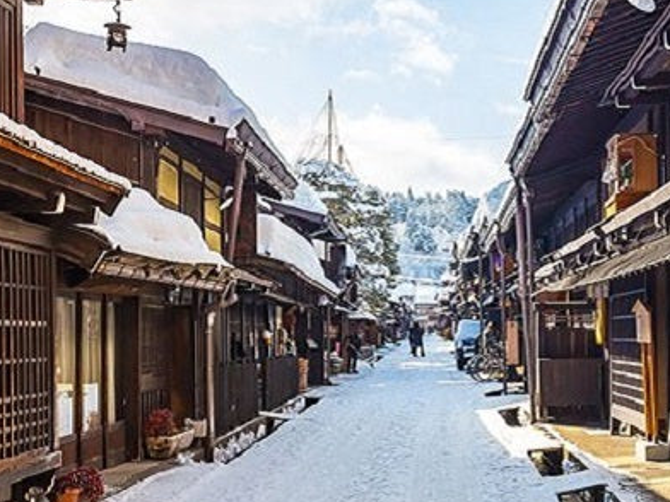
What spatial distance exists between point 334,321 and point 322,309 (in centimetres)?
987

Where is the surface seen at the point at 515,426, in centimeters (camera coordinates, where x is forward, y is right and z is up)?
(1892, 375, -365)

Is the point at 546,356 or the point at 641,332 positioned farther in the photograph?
the point at 546,356

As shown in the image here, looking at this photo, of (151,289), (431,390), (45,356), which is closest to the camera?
(45,356)

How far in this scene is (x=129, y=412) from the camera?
46.9 feet

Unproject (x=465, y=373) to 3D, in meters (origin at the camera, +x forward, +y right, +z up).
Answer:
(38.85, 5.55, -5.20)

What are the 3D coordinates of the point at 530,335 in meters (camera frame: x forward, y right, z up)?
(20.11, 4.32, -1.87)

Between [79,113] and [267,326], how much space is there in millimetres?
10510

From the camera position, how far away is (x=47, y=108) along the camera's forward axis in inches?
572

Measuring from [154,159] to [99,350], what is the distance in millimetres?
3321

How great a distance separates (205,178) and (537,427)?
827cm

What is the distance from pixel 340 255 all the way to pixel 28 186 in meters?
34.8

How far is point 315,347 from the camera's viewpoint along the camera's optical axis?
34464 mm

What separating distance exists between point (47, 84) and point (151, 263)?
13.5 ft

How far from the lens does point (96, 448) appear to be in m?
13.1

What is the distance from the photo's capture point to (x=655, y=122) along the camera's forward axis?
14.4 meters

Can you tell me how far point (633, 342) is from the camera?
15686 millimetres

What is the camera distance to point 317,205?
3154 cm

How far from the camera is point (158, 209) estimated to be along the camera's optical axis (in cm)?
1433

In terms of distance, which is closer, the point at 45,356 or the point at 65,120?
the point at 45,356

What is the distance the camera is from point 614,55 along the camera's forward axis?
41.9 feet

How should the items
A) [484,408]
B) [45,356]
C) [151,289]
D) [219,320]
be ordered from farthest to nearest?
[484,408]
[219,320]
[151,289]
[45,356]
